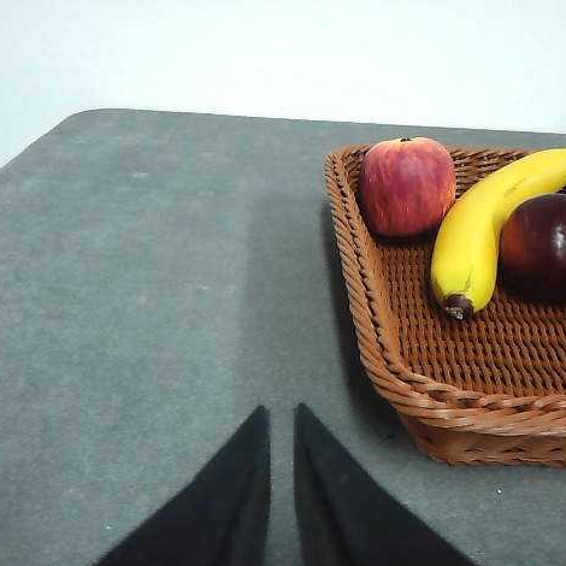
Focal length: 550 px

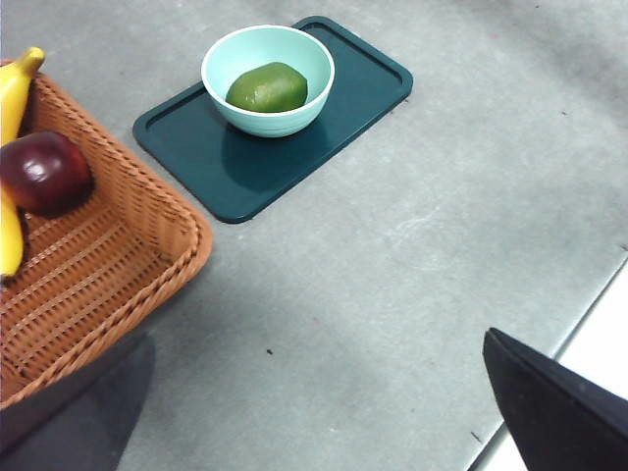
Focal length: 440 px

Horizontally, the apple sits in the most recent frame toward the left.
